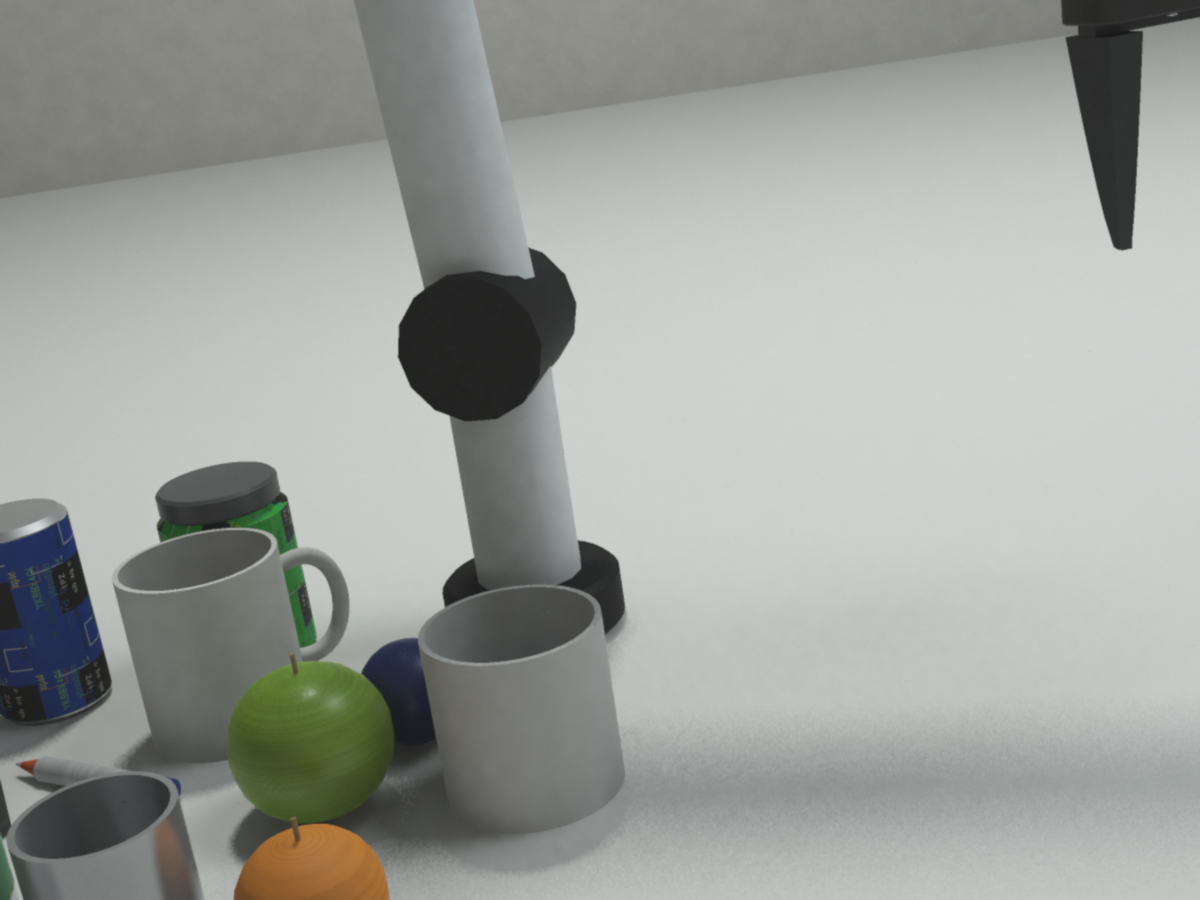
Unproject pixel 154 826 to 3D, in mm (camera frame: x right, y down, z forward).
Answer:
(-176, 149, 614)

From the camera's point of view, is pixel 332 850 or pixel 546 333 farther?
pixel 546 333

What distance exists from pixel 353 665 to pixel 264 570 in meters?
0.12

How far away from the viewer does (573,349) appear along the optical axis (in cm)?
158.7

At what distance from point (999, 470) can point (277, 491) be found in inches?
19.87

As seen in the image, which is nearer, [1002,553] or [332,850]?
[332,850]

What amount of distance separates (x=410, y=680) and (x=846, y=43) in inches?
129.98

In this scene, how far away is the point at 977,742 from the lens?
75.5 cm

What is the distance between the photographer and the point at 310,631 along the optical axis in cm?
95.6

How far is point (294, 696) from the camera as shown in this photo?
2.433 ft

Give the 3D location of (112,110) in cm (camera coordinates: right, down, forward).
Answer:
(-115.1, -80.2, 366.4)

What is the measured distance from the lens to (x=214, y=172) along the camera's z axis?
358.9 cm

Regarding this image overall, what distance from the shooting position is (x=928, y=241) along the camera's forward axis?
1842mm

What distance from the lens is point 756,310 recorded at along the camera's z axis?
1.64 metres

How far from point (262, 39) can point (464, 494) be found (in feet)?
9.84

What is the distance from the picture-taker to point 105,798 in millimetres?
661

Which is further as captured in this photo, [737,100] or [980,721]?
[737,100]

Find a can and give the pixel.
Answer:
[46, 619]
